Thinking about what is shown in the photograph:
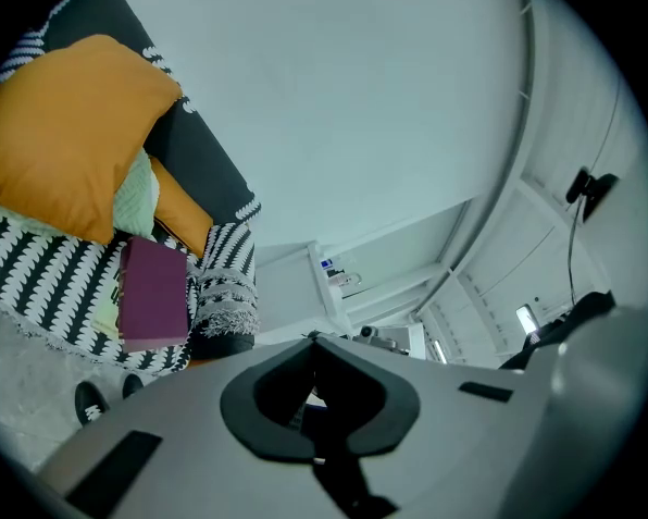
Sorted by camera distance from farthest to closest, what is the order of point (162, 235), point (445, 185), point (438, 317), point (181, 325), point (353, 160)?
point (438, 317) → point (445, 185) → point (353, 160) → point (162, 235) → point (181, 325)

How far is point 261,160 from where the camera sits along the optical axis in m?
0.601

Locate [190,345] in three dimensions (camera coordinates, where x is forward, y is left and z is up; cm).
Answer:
(37.6, 40.3, -26.4)

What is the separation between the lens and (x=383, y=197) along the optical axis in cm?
95.9

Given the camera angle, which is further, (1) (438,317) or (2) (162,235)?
(1) (438,317)

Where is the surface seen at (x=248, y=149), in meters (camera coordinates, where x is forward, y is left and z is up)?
(0.548, 0.297, 0.444)

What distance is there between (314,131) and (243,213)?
47.0 centimetres

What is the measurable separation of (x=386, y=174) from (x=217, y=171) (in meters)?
0.827

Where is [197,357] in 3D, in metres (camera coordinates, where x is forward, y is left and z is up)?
(0.376, 0.384, -0.302)

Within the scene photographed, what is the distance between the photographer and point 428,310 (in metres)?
3.789

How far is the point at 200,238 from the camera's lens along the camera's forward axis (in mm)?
511

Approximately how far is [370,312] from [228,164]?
353.1 cm

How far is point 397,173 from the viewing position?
33.24 inches

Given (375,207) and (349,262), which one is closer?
(375,207)

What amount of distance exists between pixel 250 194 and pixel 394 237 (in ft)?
4.546

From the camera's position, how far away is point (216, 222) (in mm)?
621

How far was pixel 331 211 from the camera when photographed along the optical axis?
0.935 m

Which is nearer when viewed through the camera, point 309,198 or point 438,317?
point 309,198

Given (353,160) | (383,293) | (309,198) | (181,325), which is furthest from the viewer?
(383,293)

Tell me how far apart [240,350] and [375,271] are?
77.61 inches

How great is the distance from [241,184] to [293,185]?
23.9 cm

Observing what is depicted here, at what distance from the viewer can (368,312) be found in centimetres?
341.2

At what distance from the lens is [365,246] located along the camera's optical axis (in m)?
1.565
